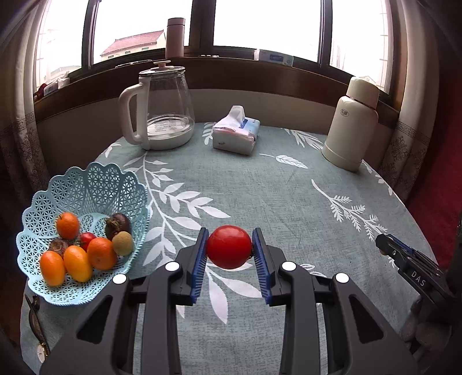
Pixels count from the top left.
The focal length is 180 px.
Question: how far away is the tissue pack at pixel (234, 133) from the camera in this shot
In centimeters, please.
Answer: 37.4

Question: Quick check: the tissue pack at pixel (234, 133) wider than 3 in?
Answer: yes

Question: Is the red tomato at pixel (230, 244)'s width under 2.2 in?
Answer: yes

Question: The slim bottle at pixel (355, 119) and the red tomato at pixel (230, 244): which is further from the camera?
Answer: slim bottle

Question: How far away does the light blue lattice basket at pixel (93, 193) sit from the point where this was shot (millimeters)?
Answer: 224

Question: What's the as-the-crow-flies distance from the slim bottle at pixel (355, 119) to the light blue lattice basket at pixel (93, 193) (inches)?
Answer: 22.0

